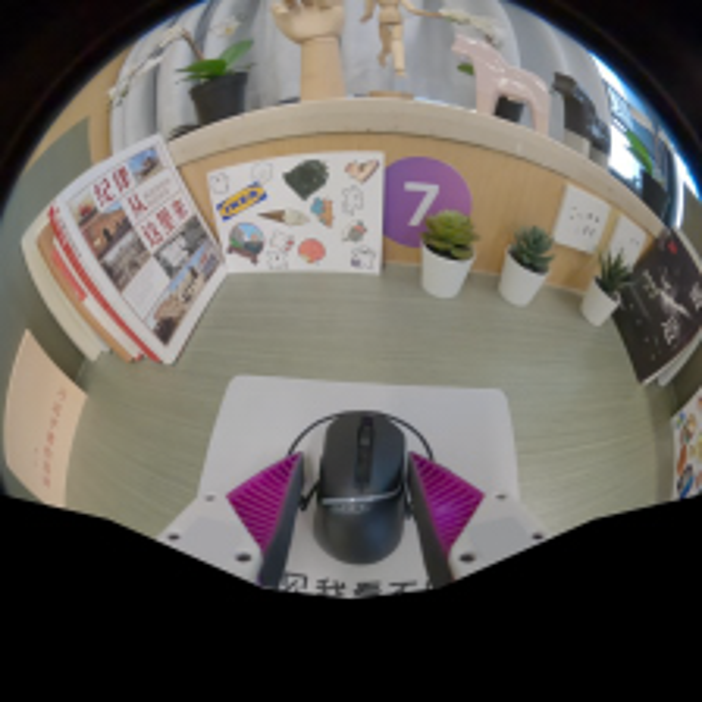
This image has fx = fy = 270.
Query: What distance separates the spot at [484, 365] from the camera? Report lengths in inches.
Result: 9.5 in.
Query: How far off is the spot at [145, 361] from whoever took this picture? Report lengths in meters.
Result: 0.258 m.
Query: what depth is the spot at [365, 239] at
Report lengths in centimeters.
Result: 29.4 cm.
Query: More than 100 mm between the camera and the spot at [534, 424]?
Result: Yep.
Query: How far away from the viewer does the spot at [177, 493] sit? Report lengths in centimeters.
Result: 17.4 cm.
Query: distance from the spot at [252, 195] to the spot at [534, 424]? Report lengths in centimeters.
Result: 37.7 cm.
